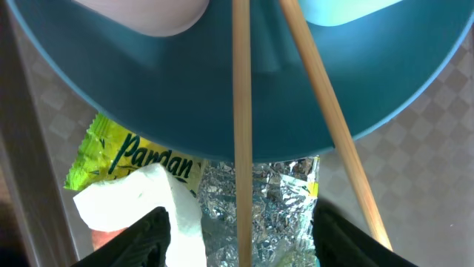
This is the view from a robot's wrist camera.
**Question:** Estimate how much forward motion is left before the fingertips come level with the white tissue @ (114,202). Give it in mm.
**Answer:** I'd say 20 millimeters.

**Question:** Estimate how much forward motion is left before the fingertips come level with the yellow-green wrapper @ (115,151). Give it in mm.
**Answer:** I'd say 39 millimeters.

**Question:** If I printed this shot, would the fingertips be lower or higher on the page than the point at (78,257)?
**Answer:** The fingertips are higher in the shot.

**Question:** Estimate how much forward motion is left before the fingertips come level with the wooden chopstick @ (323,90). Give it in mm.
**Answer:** I'd say 27 millimeters.

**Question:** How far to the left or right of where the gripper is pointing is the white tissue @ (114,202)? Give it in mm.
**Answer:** Close to 60 millimeters to the left.

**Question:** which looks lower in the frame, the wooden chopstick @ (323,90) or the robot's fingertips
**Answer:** The robot's fingertips are lower in the frame.

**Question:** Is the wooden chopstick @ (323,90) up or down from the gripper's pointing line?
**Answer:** In the end effector's frame, the vertical direction toward the wooden chopstick @ (323,90) is up.

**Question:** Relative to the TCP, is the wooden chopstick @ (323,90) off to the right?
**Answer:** yes

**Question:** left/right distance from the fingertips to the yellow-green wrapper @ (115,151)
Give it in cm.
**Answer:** 6.5 centimeters to the left to line up with the yellow-green wrapper @ (115,151).

